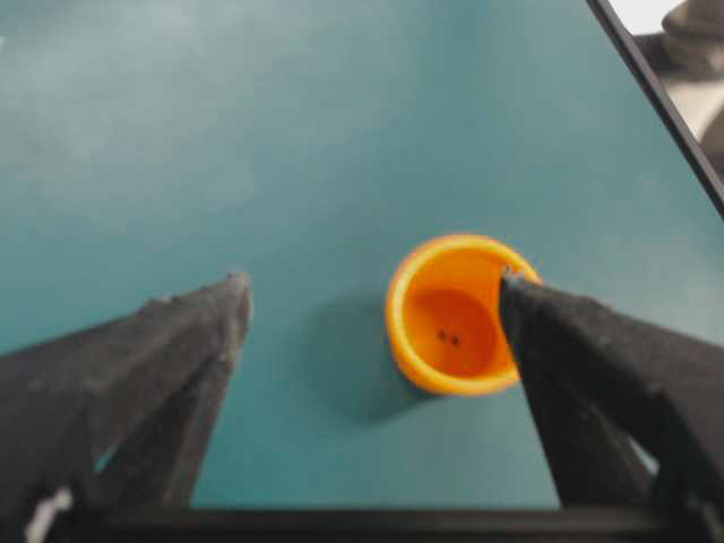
Depth reading at the cup seen at (451,318)? Round it.
=> 12 inches
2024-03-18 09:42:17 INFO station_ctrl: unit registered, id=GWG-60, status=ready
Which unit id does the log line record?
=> The log line records the unit id GWG-60.
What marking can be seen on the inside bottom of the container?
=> There are a couple of small dark spots on the inside bottom.
How far does the surface at (33,200) lie from the point of view of this shot? Round it.
=> 14 inches
Looking at this photo, what's the depth of the surface at (274,194)? Round it.
=> 14 inches
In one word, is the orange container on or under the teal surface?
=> On
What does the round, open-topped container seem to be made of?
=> It seems to be made of plastic.
